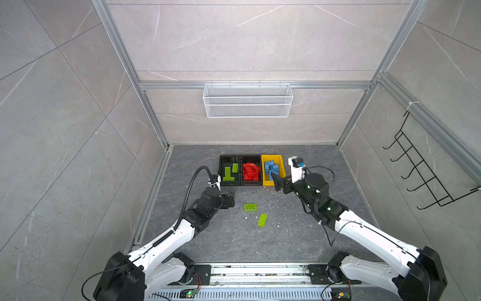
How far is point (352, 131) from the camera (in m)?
1.161
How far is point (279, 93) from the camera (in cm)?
94.9
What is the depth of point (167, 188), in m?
1.012
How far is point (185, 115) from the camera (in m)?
1.096
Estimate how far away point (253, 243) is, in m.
0.833
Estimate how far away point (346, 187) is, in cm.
102.7
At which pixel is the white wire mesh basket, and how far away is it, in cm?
(267, 104), 101.4 cm
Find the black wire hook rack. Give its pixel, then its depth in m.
(400, 137), 0.786 m
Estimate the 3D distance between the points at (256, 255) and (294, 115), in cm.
78.5
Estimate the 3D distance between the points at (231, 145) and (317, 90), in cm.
61.1
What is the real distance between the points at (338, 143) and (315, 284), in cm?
88.7
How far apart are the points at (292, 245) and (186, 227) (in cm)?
51.6
